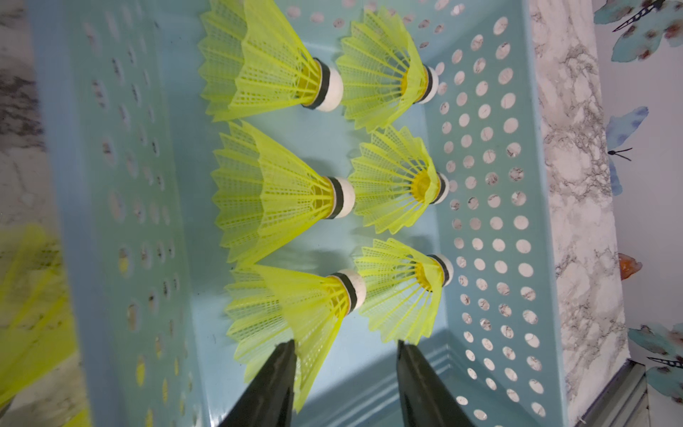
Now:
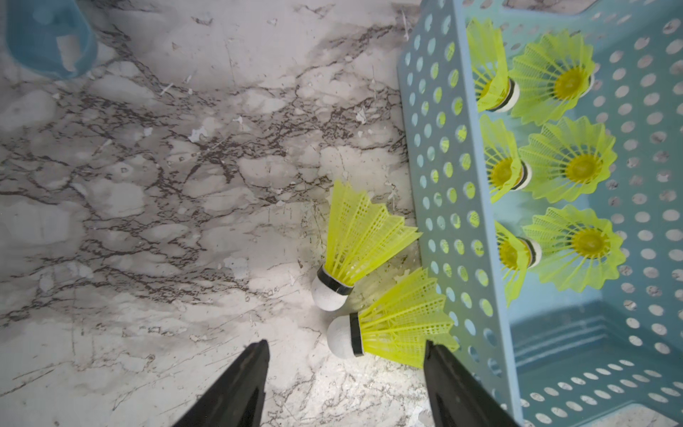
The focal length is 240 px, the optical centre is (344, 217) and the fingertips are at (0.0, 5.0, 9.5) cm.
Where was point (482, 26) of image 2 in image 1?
out of view
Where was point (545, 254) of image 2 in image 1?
[379, 291]
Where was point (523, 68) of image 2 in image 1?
[359, 57]
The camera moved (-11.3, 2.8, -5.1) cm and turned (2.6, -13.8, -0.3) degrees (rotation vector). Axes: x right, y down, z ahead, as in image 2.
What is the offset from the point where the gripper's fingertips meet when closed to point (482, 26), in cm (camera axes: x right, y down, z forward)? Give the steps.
Match in image 1: out of view, so can't triangulate
Depth ≈ 16.5 cm
Right of the camera ≈ 9.5 cm
Down from the camera ≈ -12.3 cm
Offset = (right, down, depth) - fingertips = (9.5, -12.3, 16.5) - (0.0, 5.0, 9.5) = (9.5, -17.3, 7.0) cm
Is that point where the fingertips would close? no
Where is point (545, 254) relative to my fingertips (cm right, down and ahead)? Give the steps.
Match in image 1: (379, 291)
Lens distortion: small
Corrected for the turn = (379, 291) rotated by (-2.6, 13.8, 0.3) degrees = (442, 309)
Shift in x = 442 - 545 = -103 px
Pixels from centre = 442 - 344 = 98 px
Depth = (focal length * move right - pixels from centre * move ahead) / shift = (240 * (-11.3) - 98 * (-5.1)) / (-103) = (-2712 - (-499.8)) / (-103) = -2212.2 / (-103) = 21.5 cm
Right of the camera ≈ 18.0 cm
Down from the camera ≈ 3.1 cm
Offset = (right, down, depth) - fingertips = (18.0, 3.1, 21.5) - (0.0, 5.0, 9.5) = (18.0, -1.9, 12.0) cm
Is that point where the fingertips would close? no
